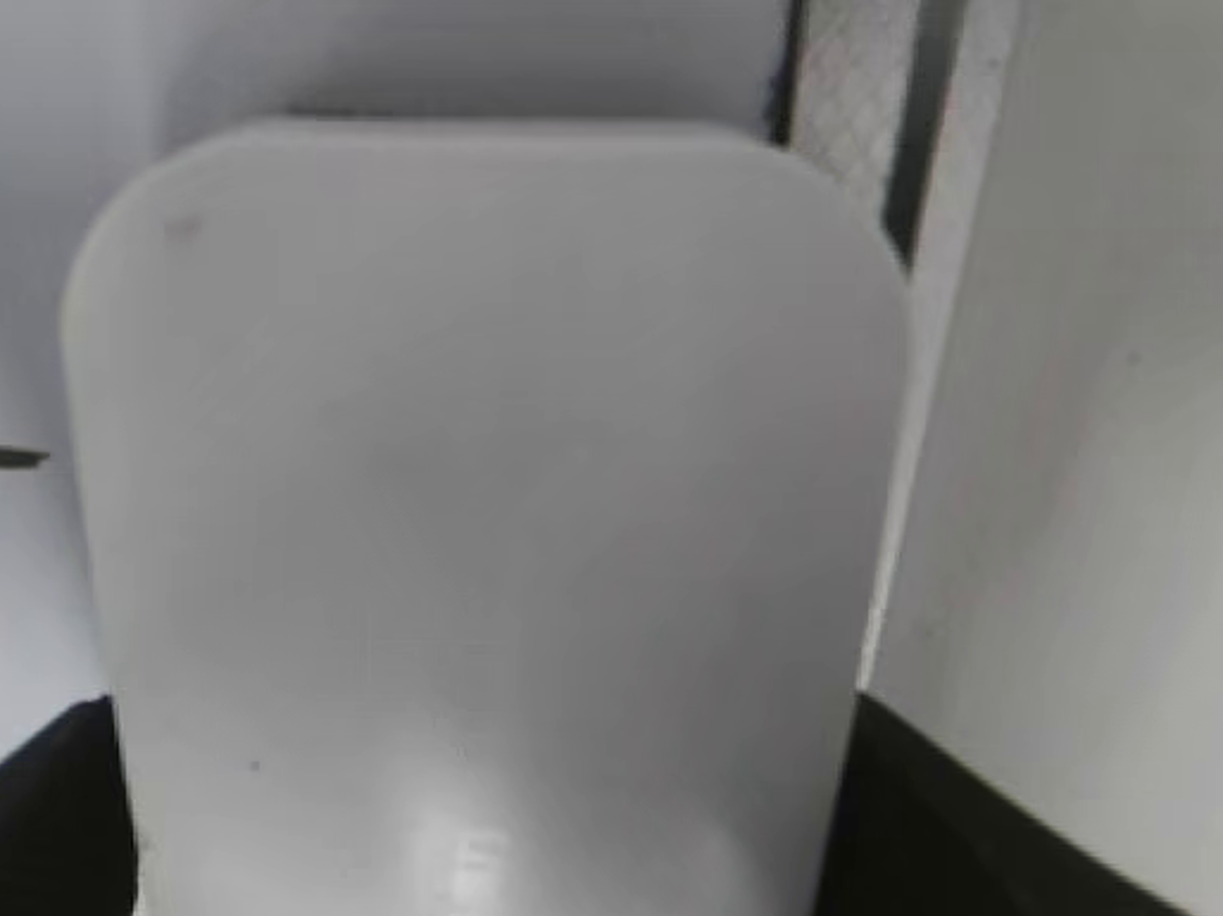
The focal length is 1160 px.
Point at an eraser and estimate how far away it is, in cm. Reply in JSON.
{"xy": [481, 619], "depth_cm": 9.0}
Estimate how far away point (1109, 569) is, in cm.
13.9
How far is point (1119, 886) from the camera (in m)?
0.082
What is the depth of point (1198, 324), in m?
0.123
